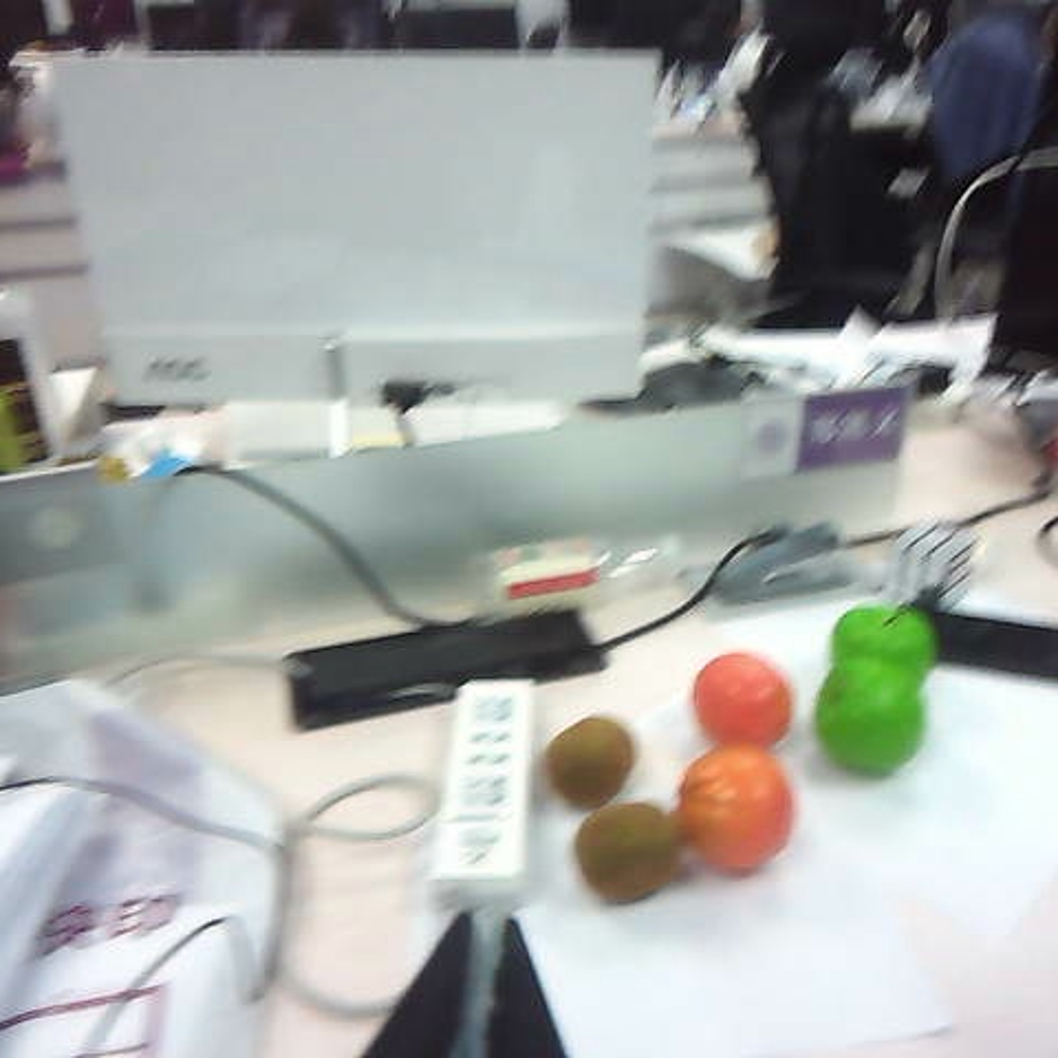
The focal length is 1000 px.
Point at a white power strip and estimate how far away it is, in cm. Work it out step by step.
Location: (479, 854)
Opposite edges: (444, 792), (530, 797)
Size in the image = √((530 - 444)² + (797 - 792)²) = 86 px
Physical size ≈ 5.8 cm
Depth = focal length × physical size / size in the image = 1000 × 5.8 / 86 = 67.4 cm
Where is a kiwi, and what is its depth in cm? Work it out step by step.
Location: (624, 843)
Opposite edges: (581, 867), (679, 834)
Size in the image = √((679 - 581)² + (867 - 834)²) = 103 px
Physical size ≈ 6.4 cm
Depth = focal length × physical size / size in the image = 1000 × 6.4 / 103 = 62.1 cm
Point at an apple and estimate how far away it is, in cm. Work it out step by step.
Location: (869, 717)
Opposite edges: (861, 772), (880, 659)
Size in the image = √((880 - 861)² + (772 - 659)²) = 115 px
Physical size ≈ 8.1 cm
Depth = focal length × physical size / size in the image = 1000 × 8.1 / 115 = 70.4 cm
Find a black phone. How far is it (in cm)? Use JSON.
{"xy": [1017, 649], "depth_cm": 85.7}
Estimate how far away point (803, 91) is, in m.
2.49
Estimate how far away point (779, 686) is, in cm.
72.8
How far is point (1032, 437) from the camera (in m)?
1.25
